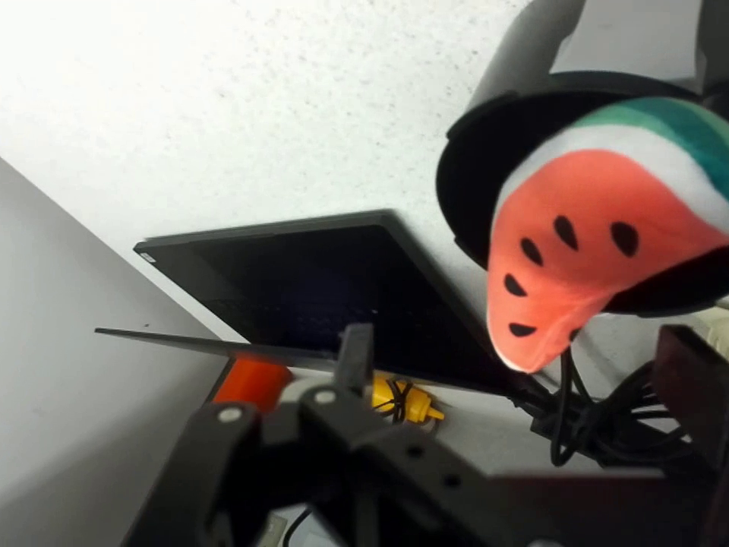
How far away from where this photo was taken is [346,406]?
11.4 centimetres

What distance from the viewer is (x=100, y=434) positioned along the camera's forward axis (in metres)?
0.774

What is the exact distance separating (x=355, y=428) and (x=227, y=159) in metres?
0.347

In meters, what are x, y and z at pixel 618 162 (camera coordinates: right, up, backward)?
(0.061, 0.027, -0.130)

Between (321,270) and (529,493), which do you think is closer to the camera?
(529,493)

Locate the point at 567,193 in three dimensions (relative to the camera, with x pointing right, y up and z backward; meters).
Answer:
(0.053, 0.021, -0.142)

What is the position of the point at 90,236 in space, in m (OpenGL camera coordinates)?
(-0.342, 0.046, -0.728)

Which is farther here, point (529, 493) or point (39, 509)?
point (39, 509)

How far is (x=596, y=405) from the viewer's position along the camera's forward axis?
0.407 m

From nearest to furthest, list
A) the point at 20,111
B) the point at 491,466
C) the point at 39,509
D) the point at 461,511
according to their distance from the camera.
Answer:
the point at 461,511
the point at 20,111
the point at 491,466
the point at 39,509

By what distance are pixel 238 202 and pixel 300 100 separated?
0.158 m

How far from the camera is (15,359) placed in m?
0.685

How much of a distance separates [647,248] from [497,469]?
21.92 inches

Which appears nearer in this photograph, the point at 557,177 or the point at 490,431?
the point at 557,177

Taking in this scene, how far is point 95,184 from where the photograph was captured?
56.2 centimetres

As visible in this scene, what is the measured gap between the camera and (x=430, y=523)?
0.262 ft

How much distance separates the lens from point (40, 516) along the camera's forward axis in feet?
2.376

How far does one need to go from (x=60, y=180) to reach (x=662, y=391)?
1.977 feet

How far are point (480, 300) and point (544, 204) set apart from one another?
0.283 metres

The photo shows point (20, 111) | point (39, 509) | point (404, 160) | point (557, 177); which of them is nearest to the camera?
point (557, 177)

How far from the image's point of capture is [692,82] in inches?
5.22

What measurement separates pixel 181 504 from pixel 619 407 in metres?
0.376

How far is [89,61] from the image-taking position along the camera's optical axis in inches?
15.44
